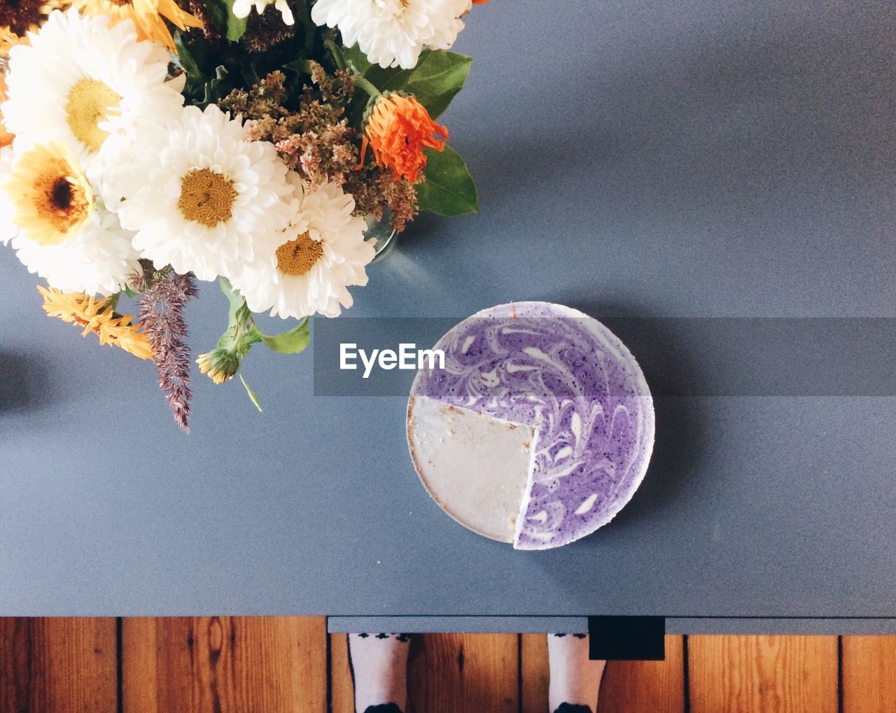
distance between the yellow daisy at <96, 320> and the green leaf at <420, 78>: 25.5 cm
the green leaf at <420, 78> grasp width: 4.1 cm
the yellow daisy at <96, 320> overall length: 8.2 cm
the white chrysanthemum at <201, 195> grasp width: 9.5 cm
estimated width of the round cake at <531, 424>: 19.4 cm
